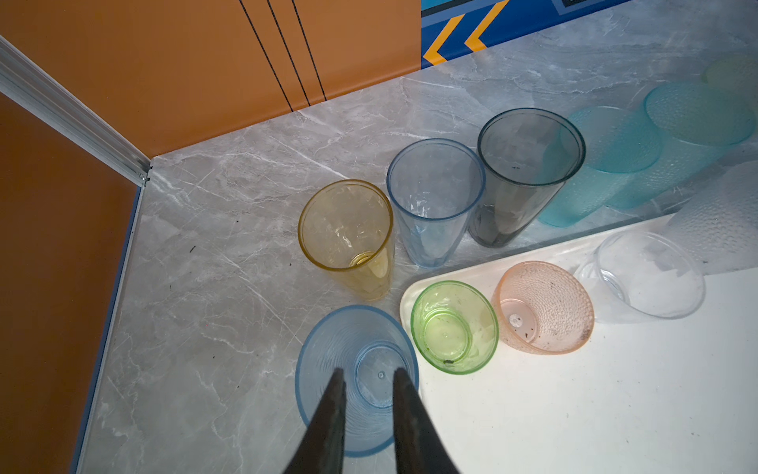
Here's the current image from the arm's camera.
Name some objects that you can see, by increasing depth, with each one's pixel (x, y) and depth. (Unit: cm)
- clear plastic cup: [525, 200], 22.8 cm
- clear plastic cup: [541, 308], 28.2 cm
- green plastic cup: [454, 327], 29.7 cm

